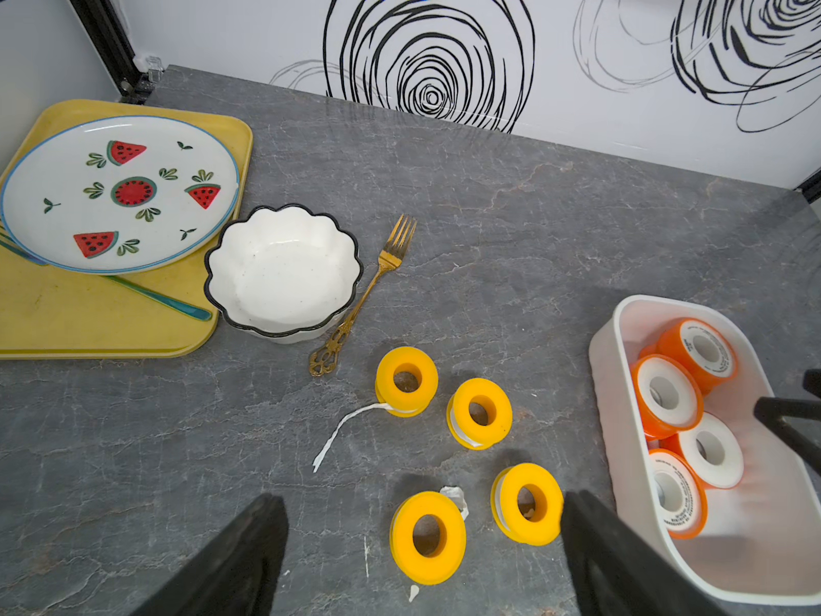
The approach depth from the fingertips to the gold fork at column 391, row 260 is about 0.323m.
Relative to the jaws, the side-to-side position of the yellow tray at column 39, row 320 is 0.338m left.
Counting only the direction the gripper points, the teal fork at column 162, row 298 is ahead of the jaw tips by 0.237m.
The scalloped bowl at column 282, row 272 is located 0.317m from the end effector's fingertips.
Counting only the direction the gripper points, the yellow tray at column 39, row 320 is ahead of the jaw tips by 0.205m.
The left/right displacement of the gold fork at column 391, row 260 relative to the tool tip is 0.036m left.
Measured against the claw, the teal fork at column 162, row 298 lies left.
